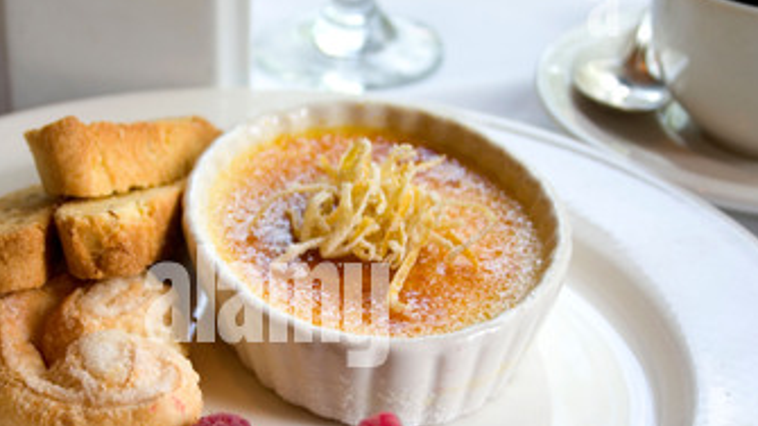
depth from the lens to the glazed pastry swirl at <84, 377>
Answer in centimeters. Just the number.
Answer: 45.9
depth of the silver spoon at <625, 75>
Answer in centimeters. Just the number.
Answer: 60.6
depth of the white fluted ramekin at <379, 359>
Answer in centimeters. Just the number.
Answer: 46.7
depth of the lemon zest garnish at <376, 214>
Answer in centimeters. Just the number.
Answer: 48.9
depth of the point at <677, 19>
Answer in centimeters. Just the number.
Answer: 55.5
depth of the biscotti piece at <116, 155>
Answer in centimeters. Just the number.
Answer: 50.0
